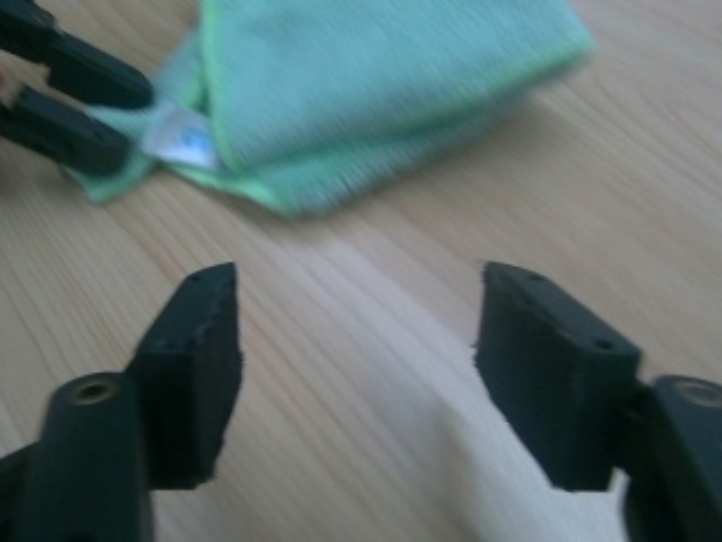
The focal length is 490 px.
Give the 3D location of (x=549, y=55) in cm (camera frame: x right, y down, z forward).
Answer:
(5.7, -6.6, 15.4)

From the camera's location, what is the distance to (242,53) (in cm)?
18.3

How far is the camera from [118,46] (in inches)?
9.30

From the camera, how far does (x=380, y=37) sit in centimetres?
16.0

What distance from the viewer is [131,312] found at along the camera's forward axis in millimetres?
163

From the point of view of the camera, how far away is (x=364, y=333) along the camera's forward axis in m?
0.16

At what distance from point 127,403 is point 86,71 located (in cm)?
17.0

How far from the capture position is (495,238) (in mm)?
169

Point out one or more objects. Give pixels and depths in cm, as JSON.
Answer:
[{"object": "cloth", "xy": [371, 93], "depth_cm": 15.9}]

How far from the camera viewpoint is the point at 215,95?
17.5cm

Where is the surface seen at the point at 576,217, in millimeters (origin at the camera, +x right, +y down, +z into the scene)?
(72, -18, 172)

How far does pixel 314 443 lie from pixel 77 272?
10.9 cm

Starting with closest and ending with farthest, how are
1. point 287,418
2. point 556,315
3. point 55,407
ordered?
1. point 55,407
2. point 556,315
3. point 287,418

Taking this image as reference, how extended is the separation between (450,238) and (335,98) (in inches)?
2.38

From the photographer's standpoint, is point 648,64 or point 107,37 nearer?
point 648,64

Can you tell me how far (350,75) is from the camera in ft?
0.52

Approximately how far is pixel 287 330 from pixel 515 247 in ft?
0.26

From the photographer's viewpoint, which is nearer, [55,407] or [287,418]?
[55,407]
